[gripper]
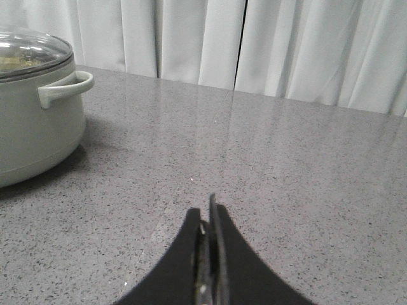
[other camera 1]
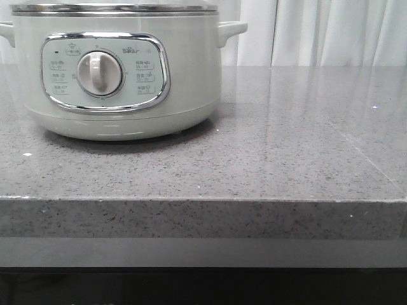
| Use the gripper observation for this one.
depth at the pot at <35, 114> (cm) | 34.0 |
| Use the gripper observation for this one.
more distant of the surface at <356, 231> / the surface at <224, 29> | surface at <224, 29> |
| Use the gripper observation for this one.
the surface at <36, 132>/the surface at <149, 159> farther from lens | surface at <149, 159> |
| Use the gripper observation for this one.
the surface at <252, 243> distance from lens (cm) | 32.9 |
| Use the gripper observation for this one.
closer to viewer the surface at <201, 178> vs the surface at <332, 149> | surface at <201, 178> |
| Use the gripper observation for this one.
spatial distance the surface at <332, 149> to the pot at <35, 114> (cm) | 44.8 |
